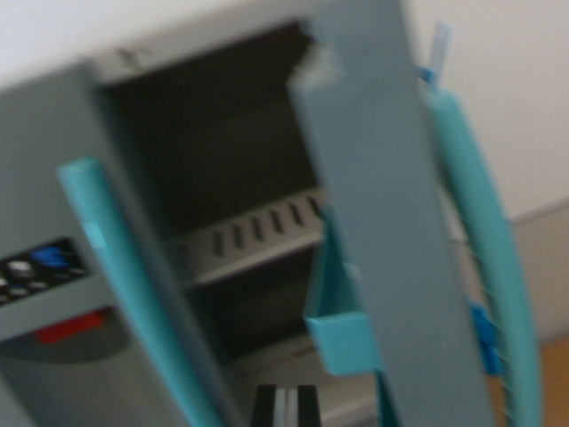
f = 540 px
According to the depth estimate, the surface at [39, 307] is 0.335 m from the camera.
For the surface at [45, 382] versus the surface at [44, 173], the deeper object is the surface at [45, 382].
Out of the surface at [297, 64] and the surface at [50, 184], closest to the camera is the surface at [50, 184].
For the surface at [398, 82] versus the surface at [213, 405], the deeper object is the surface at [213, 405].
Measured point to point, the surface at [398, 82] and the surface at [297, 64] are 0.332 m apart.
